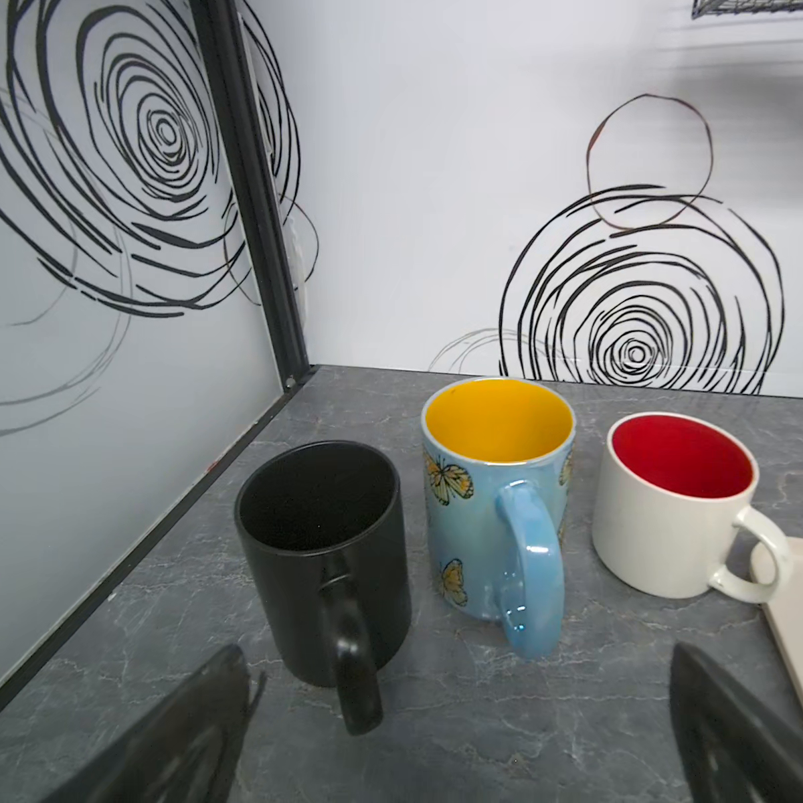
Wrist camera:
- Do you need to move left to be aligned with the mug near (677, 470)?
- Nope.
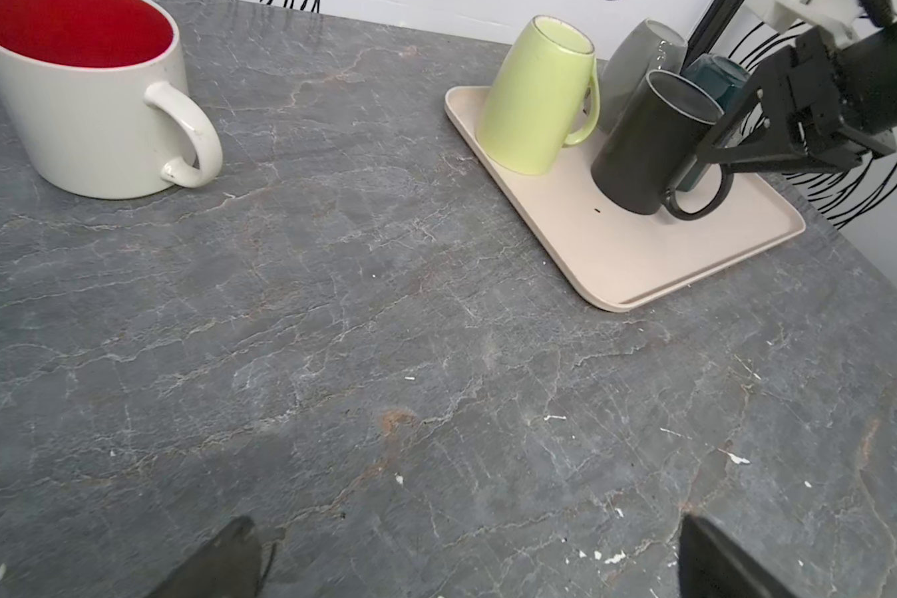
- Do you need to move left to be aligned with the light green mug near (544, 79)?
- Nope.
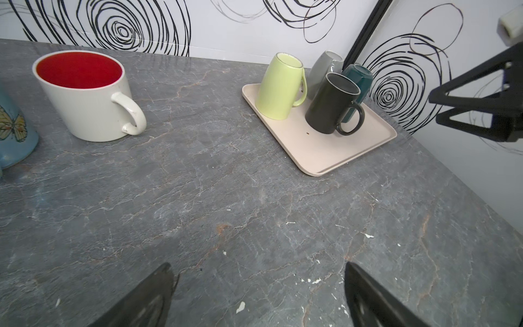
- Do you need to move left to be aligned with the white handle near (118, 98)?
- Yep.
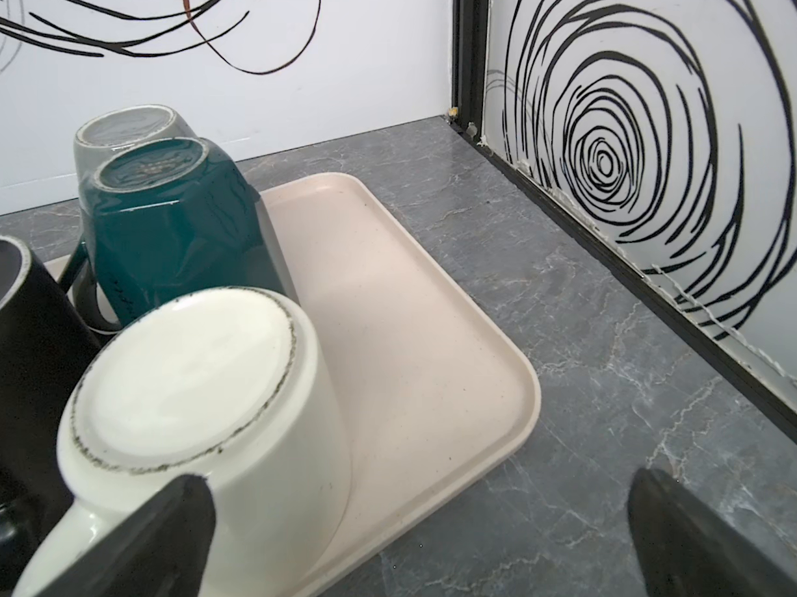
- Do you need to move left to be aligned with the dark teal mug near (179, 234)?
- Yep.
